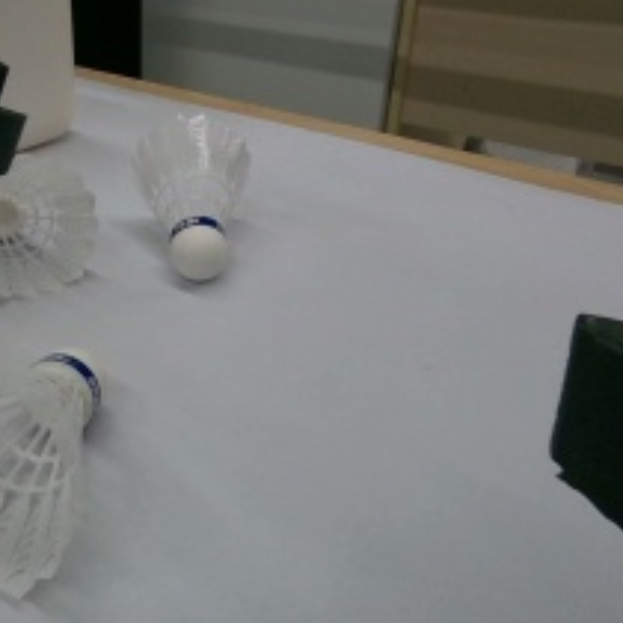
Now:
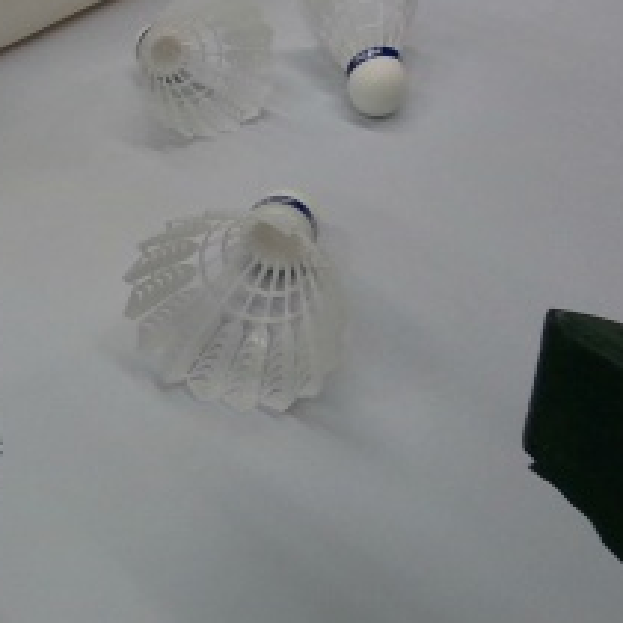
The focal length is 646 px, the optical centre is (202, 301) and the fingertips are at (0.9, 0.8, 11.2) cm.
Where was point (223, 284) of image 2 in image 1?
out of view
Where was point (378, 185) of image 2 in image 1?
[187, 346]
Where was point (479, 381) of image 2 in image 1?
[252, 556]
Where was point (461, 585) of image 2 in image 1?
out of view
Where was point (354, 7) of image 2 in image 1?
[179, 180]
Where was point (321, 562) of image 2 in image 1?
out of view
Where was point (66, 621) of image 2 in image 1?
out of view
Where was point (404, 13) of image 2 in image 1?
[226, 188]
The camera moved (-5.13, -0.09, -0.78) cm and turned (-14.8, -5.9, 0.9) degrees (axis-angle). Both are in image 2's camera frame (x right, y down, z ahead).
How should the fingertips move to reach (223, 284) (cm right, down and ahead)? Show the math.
Match in image 1: out of view, so can't triangulate
Estimated depth ≈ 22.0 cm
Right of the camera = (x − centre x) × depth ÷ focal length = (223 − 202) × 22.0 ÷ 646 = 0.7 cm
Down from the camera = (y − centre y) × depth ÷ focal length = (284 − 301) × 22.0 ÷ 646 = -0.6 cm
Offset = (right, down, depth) − fingertips = (0.7, -0.6, 22.0) − (0.9, 0.8, 11.2) = (-0.2, -1.4, 10.8) cm
Would closing now pinch that exact spot? no
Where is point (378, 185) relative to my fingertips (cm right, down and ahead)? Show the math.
Match in image 1: (187, 346)
Lens distortion: small
With the camera's turn undone = (187, 346) rotated by (14.8, 5.9, -0.9) degrees = (254, 177)
Shift in x = 254 − 378 = -124 px
Pixels from centre = 254 − 202 = 52 px
Depth = (focal length × move right − pixels from centre × move ahead) ÷ shift = (646 × (-5.13) − 52 × (-0.78)) ÷ (-124) = (-3313.98 − (-40.56)) ÷ (-124) = -3273.42 ÷ (-124) = 26.4 cm
Right of the camera = (x − centre x) × depth ÷ focal length = (378 − 202) × 26.4 ÷ 646 = 7.2 cm
Down from the camera = (y − centre y) × depth ÷ focal length = (185 − 301) × 26.4 ÷ 646 = -4.7 cm
Offset = (right, down, depth) − fingertips = (7.2, -4.7, 26.4) − (0.9, 0.8, 11.2) = (6.3, -5.5, 15.2) cm
Would closing now pinch that exact spot? no
